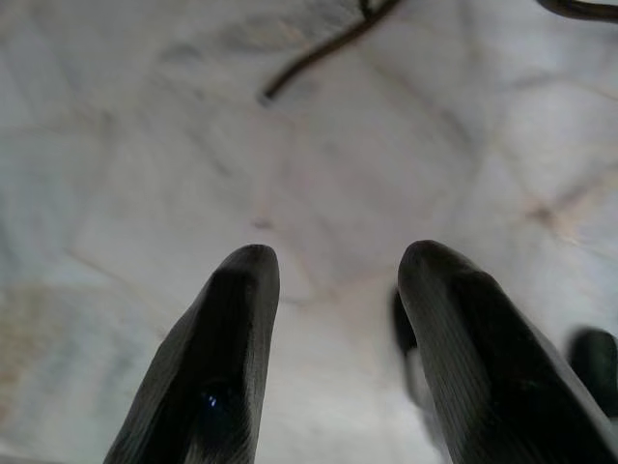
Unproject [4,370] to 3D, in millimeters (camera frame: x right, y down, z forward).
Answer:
(-629, 278, 791)

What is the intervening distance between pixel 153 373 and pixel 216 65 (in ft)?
2.644

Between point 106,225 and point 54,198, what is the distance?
0.134 m

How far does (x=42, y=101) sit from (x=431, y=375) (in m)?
0.997

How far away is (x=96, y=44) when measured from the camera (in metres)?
0.810

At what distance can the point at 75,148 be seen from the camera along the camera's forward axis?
2.626 feet

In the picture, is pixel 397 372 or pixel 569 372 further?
pixel 397 372

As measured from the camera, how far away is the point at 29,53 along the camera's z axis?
0.831 m

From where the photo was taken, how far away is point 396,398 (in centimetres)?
58.3

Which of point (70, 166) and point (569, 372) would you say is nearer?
point (569, 372)

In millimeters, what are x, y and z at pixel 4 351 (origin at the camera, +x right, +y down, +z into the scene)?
(-632, 240, 794)

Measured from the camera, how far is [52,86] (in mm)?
818

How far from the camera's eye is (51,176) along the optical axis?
80.4 cm

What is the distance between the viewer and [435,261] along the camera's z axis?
0.273ft

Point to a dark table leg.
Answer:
(319, 49)

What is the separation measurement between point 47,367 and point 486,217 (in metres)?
0.870

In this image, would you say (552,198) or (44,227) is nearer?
(552,198)

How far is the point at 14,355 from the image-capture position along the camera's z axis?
0.790 m
